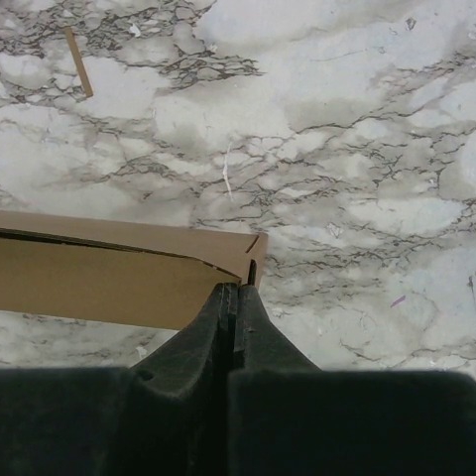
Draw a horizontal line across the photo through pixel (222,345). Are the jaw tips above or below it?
above

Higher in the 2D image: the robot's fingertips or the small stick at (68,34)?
the small stick at (68,34)

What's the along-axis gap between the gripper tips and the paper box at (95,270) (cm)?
1.5 cm

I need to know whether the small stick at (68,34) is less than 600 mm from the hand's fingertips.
yes

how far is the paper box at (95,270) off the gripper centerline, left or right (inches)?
2.2 in to the left

